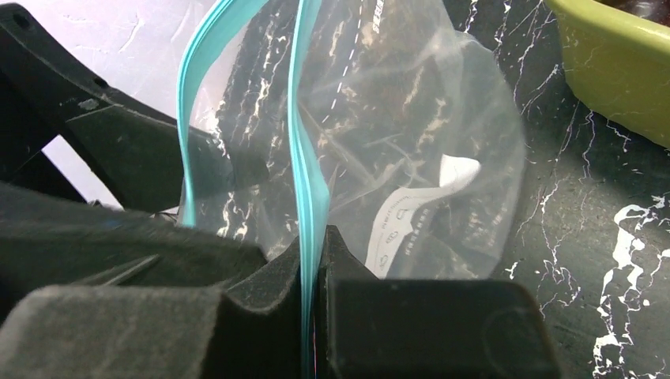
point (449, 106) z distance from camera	36.6 cm
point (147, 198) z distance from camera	17.4 cm
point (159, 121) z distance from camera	15.5 cm
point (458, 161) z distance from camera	35.0 cm
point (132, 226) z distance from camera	10.1 cm
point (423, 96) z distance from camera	38.4 cm
